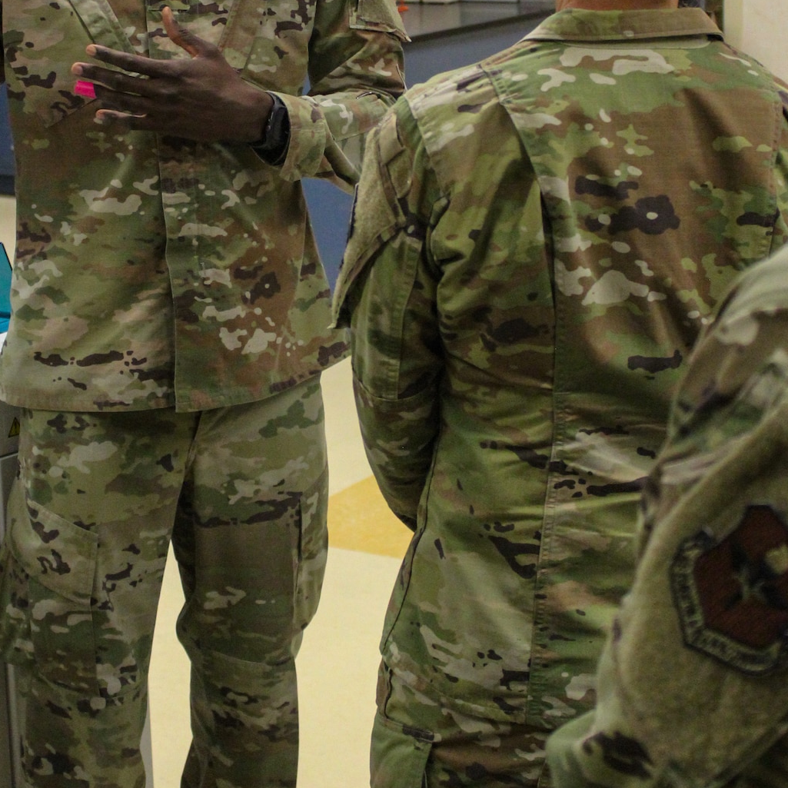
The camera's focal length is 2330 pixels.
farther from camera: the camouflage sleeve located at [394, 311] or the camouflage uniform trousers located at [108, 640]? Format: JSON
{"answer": "camouflage uniform trousers"}
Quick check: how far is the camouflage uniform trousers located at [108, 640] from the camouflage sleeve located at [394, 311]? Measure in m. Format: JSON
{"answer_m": 0.89}
